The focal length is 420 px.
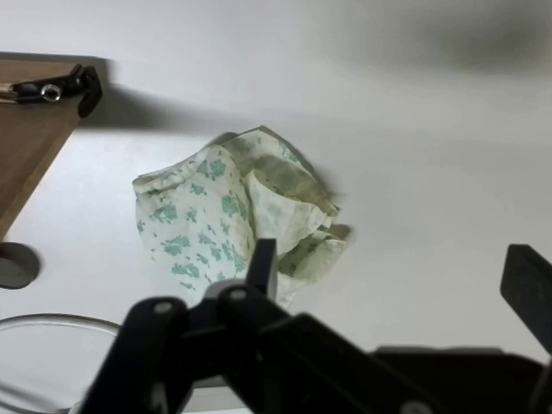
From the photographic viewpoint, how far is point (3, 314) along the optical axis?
42.4 cm

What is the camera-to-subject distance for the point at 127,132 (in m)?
0.36

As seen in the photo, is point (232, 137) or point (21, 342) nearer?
point (232, 137)

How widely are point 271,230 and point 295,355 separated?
0.26m

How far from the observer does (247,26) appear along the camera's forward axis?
33.5 centimetres

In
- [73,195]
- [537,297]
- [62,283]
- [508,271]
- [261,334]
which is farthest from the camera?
[62,283]

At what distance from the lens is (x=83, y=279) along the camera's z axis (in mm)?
413

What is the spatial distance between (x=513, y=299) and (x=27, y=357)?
0.46m

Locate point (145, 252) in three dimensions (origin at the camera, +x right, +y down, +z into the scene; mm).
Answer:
(-120, 42, 404)

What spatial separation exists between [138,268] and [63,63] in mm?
186

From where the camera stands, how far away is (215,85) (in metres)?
0.35

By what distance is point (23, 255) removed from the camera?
0.40 metres

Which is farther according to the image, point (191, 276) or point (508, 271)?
point (191, 276)

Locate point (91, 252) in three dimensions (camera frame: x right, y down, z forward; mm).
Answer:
(-167, 42, 403)

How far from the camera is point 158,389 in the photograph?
0.09m

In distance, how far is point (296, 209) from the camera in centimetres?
33.8

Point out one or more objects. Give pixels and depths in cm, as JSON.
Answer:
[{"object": "cloth", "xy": [195, 230], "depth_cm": 34.8}]

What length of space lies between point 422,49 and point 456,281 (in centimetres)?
23.5
